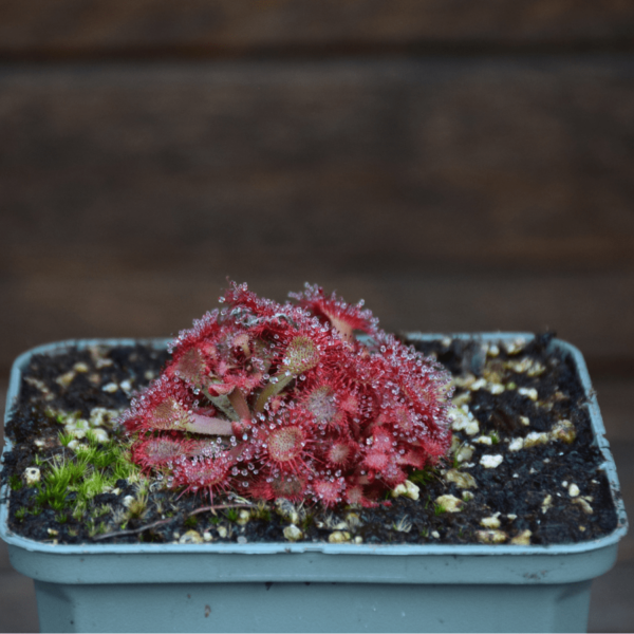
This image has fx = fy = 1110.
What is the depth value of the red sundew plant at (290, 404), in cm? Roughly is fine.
Maybe 15 centimetres.
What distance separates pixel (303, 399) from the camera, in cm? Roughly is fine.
Somewhere near 15 centimetres.
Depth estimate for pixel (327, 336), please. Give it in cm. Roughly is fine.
16 centimetres, roughly.
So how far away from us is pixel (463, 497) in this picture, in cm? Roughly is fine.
Roughly 16 centimetres.
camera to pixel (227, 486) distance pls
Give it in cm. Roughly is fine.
The depth is 16 centimetres.
